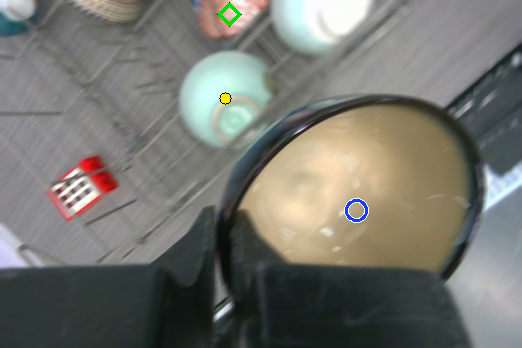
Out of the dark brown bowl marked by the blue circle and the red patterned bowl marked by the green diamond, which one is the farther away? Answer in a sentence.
The red patterned bowl lies farther out.
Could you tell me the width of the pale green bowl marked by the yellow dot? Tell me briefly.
roughly 11.2 cm
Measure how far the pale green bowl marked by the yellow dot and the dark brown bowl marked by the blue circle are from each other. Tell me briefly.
20.3 cm or so.
